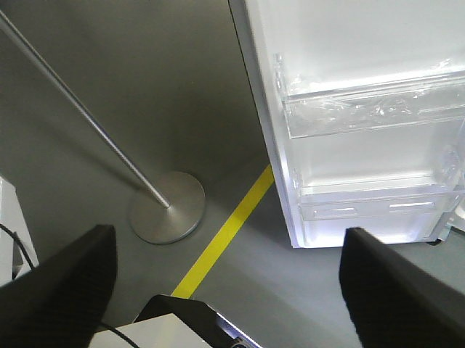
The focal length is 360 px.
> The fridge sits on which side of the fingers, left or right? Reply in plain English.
Confirmed: right.
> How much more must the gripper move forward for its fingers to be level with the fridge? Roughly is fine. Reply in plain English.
Around 402 millimetres forward.
